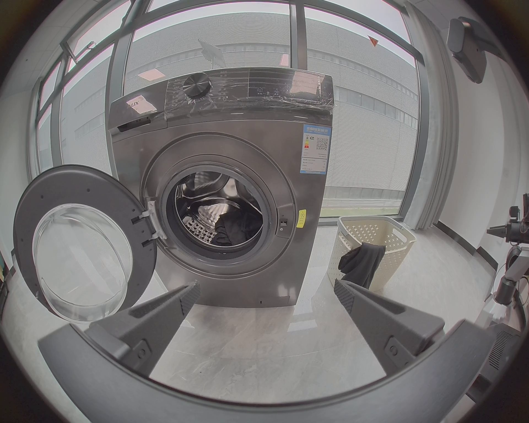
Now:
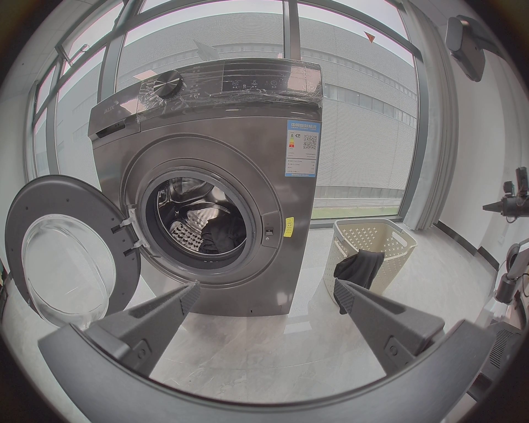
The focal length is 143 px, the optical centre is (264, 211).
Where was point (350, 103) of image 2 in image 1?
[353, 106]
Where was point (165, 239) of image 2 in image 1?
[182, 232]
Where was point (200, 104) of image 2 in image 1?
[228, 106]
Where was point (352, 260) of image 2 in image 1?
[356, 252]
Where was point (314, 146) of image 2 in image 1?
[325, 148]
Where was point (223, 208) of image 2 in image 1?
[233, 203]
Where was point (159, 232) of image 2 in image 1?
[176, 224]
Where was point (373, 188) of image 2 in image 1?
[374, 188]
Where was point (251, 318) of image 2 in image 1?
[260, 309]
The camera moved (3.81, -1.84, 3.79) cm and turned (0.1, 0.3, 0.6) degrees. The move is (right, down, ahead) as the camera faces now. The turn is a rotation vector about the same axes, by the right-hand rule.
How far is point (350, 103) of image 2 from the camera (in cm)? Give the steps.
Match in image 1: (353, 106)
Lens distortion: too large to triangulate
Depth ≈ 85.7 cm
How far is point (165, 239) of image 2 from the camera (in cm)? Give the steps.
Match in image 1: (182, 232)
Lens distortion: too large to triangulate
Depth ≈ 40.6 cm
